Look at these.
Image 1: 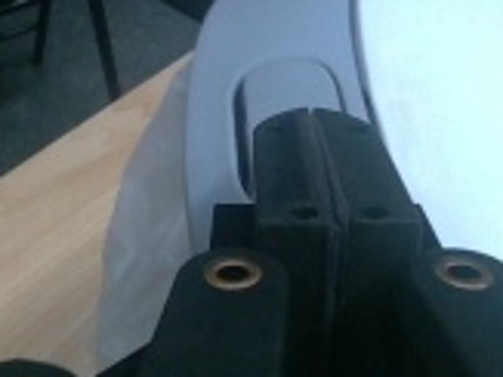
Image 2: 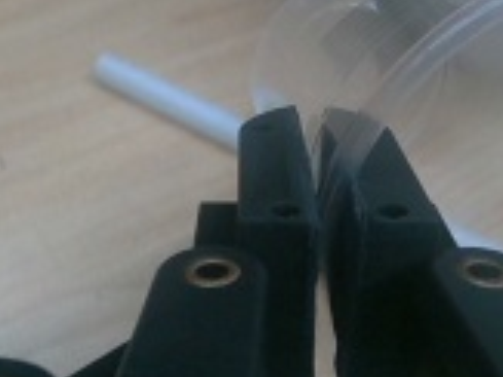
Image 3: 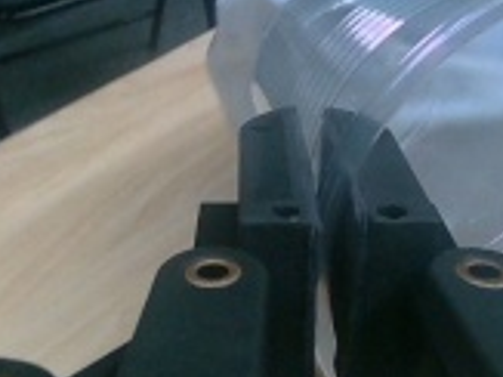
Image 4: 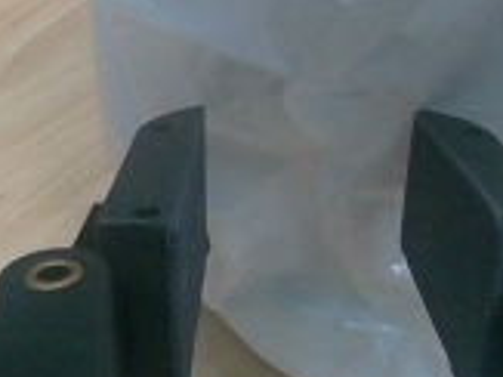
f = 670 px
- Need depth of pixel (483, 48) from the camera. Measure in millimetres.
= 84
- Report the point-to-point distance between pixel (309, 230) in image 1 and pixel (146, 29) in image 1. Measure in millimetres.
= 1524
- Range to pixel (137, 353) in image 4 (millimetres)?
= 79
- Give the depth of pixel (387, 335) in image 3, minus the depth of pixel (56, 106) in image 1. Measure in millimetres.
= -1262
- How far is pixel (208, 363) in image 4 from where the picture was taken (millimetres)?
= 247
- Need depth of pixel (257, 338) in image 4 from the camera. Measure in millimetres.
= 176
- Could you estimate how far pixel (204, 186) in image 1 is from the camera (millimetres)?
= 110
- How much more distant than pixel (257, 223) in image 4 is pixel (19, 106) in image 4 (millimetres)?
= 159
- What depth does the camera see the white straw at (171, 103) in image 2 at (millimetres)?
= 261
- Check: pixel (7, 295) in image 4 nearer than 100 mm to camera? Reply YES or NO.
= YES
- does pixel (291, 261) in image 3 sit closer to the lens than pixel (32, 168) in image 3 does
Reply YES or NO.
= YES
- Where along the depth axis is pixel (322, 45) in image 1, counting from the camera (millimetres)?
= 144
